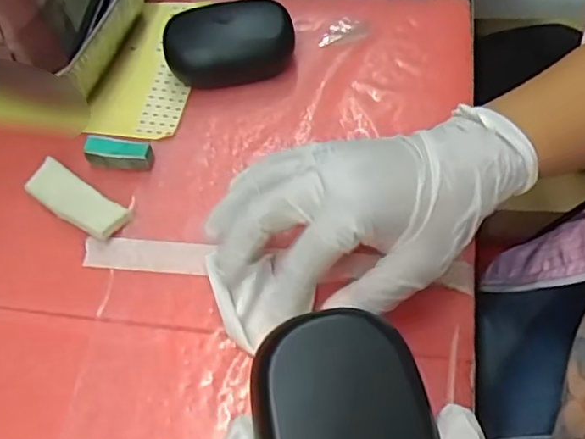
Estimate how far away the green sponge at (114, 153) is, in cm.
36.2
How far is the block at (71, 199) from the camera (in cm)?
35.2
